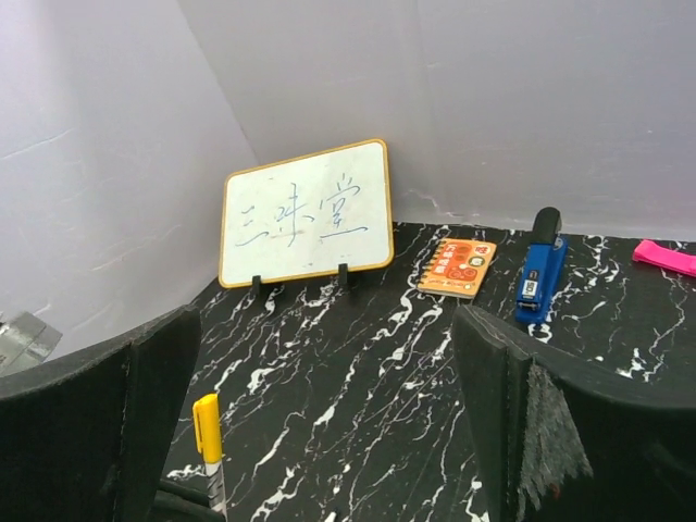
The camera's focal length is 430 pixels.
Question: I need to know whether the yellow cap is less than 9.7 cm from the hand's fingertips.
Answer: No

